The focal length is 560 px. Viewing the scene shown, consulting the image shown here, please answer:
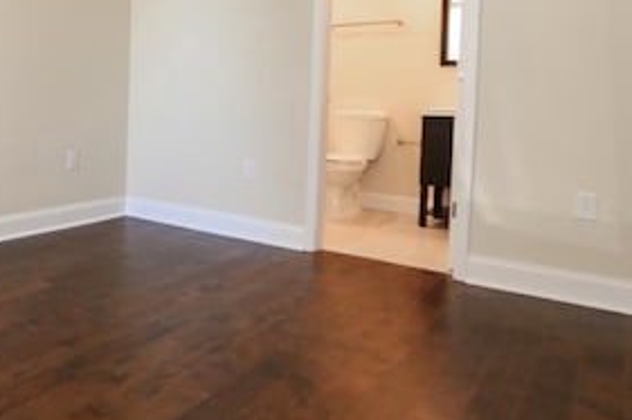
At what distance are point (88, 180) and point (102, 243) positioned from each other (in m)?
0.63

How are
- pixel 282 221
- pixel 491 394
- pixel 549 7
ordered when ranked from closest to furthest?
pixel 491 394 < pixel 549 7 < pixel 282 221

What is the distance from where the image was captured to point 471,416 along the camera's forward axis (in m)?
1.80

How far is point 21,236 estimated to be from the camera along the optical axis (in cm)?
308

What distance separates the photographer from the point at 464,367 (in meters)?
2.11

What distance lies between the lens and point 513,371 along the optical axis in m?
2.12

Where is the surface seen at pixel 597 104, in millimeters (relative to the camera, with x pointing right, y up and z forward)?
(1131, 482, 2683)

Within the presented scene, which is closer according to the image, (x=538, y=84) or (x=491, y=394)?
(x=491, y=394)

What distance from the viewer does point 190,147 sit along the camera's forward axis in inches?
141

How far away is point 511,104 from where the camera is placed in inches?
110

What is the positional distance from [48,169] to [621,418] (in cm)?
287

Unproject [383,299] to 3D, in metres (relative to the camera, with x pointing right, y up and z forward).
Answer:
(0.25, -0.36, 2.67)

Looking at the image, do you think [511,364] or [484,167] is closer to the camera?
[511,364]

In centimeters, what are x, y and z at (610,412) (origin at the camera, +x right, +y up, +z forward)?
(77, -53, 193)

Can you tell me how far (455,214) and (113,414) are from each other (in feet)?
6.43

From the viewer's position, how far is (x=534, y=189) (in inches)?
112

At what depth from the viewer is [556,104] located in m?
2.74

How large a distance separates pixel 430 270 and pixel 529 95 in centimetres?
98

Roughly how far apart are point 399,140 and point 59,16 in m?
2.74

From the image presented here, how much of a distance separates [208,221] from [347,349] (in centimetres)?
170

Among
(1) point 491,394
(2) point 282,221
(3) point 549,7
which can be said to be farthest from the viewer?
(2) point 282,221

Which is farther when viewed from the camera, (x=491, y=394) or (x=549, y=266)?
(x=549, y=266)

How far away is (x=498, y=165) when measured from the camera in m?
2.87
